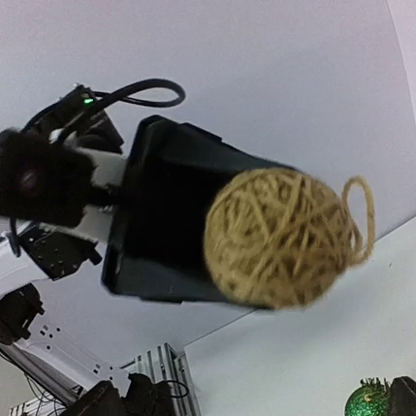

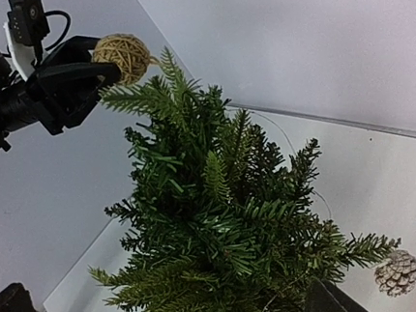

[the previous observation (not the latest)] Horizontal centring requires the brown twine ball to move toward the left.
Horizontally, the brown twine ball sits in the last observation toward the left.
